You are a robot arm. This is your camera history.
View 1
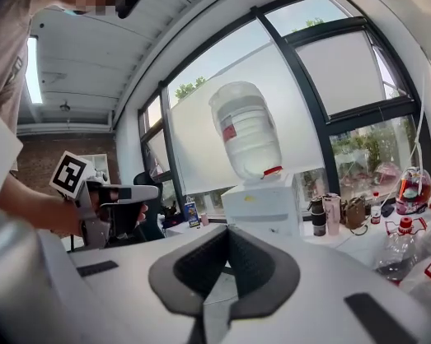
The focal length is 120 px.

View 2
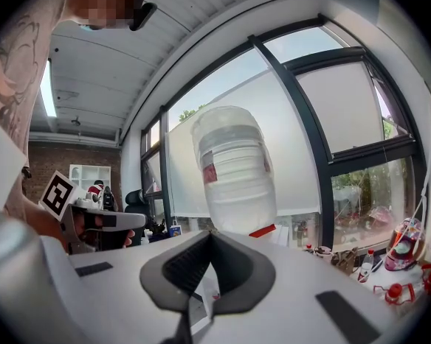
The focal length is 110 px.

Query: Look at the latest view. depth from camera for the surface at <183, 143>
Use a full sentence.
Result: The depth of the surface at <183, 143> is 138 cm.
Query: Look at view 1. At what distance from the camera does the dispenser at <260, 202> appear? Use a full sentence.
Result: The distance between the lens and the dispenser at <260, 202> is 43 cm.
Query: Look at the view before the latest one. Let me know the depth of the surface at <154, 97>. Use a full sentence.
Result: The surface at <154, 97> lies at roughly 190 cm from the camera.
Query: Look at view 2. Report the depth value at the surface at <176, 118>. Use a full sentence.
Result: The range from the camera to the surface at <176, 118> is 153 cm.
